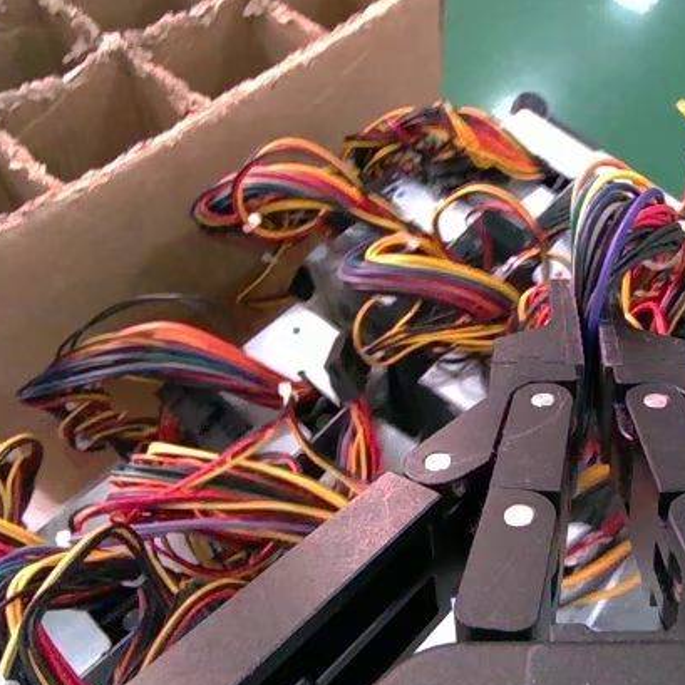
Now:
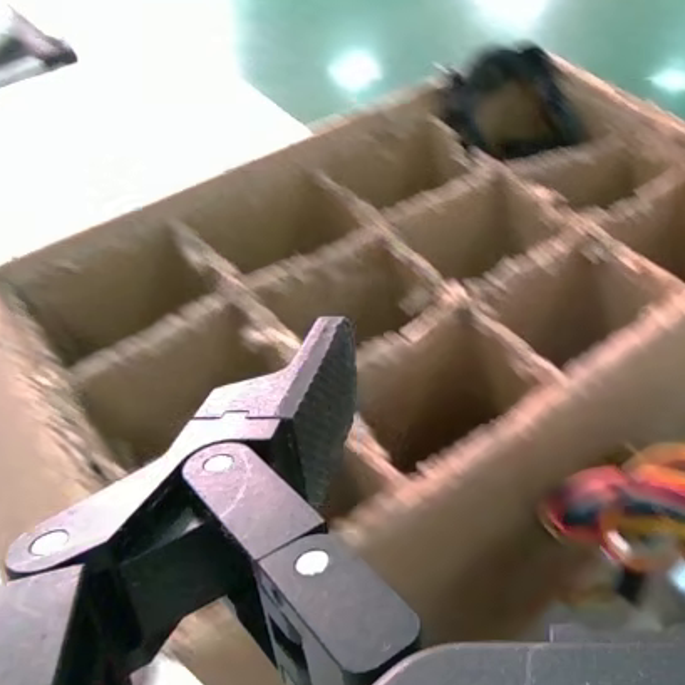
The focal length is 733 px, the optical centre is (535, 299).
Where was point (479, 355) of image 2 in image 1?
[140, 91]
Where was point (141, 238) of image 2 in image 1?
out of view
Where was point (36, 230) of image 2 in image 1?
out of view
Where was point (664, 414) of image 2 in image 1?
hidden
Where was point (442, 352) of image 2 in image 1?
[99, 88]
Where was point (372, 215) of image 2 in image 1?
out of view
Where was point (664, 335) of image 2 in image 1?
[303, 71]
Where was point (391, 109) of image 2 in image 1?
out of view
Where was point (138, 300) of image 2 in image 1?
out of view
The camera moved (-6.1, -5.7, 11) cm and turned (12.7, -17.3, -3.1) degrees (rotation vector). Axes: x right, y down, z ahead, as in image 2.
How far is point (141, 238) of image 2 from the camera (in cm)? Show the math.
In image 1: out of view, so can't triangulate
Depth by eye: about 42.7 cm
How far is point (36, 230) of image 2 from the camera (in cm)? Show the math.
In image 1: out of view, so can't triangulate
Depth by eye: about 80.0 cm
